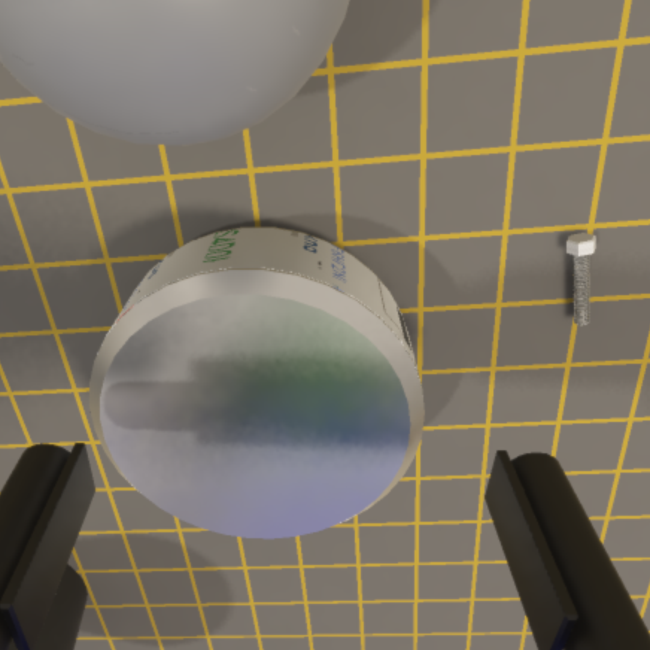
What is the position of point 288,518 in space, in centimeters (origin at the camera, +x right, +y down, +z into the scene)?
(-1.0, 5.3, 15.8)

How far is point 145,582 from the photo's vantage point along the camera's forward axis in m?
0.226

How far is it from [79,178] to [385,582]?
0.592 ft

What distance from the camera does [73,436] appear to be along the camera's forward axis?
189 millimetres

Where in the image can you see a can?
(260, 385)

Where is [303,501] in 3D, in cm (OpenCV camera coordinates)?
(-0.6, 4.7, 15.5)

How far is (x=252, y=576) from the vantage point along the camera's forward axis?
0.224 m

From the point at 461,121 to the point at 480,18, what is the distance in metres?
0.022

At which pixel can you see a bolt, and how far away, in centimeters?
[582, 273], 15.6 centimeters

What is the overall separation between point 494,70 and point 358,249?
0.053 meters

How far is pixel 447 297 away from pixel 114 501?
5.40 inches

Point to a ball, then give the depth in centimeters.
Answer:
(154, 3), 7.1 centimeters

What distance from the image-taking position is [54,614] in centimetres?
20.3

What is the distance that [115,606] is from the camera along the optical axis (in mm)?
234

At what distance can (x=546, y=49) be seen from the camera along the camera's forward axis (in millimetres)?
133

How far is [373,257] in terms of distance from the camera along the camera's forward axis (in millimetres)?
158

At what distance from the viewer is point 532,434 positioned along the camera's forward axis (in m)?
0.189
